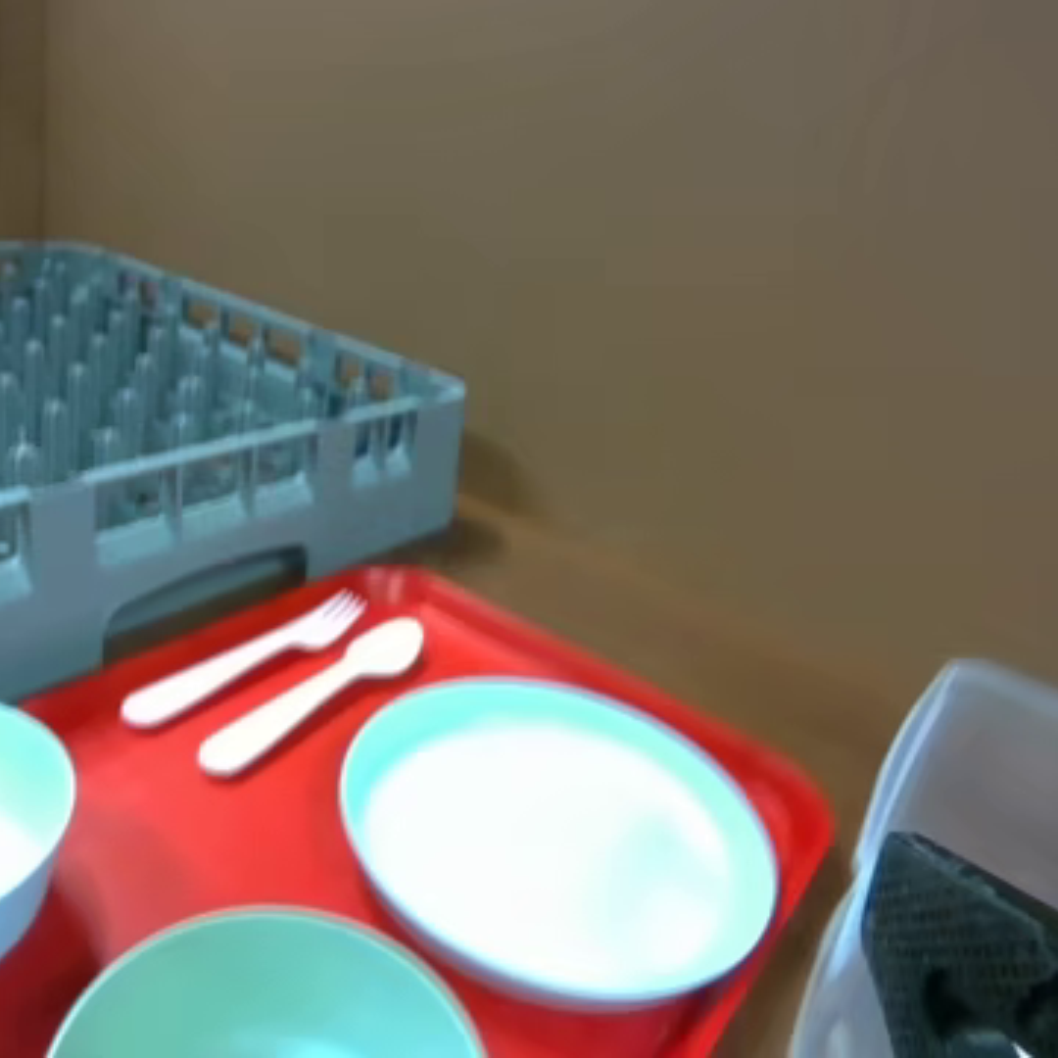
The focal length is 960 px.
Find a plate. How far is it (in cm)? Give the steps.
Pixel: (556, 836)
Endpoints: (352, 742), (757, 944)
Apparent span = sqrt((757 - 352)^2 + (944 - 742)^2) = 453 px
Real span: about 18.2 cm
Distance = focal length * real span / apparent span = 960 * 18.2 / 453 = 38.6 cm
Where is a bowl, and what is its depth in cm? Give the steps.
Pixel: (257, 980)
Endpoints: (95, 983), (442, 983)
Apparent span = 442 - 95 = 347 px
Real span: about 9.9 cm
Distance = focal length * real span / apparent span = 960 * 9.9 / 347 = 27.4 cm
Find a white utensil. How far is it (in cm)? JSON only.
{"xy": [389, 648], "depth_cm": 51.8}
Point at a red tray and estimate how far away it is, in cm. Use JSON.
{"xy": [177, 839], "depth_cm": 38.3}
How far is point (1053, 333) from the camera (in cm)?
50.7
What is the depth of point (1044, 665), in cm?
54.6
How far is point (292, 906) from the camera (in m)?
0.361
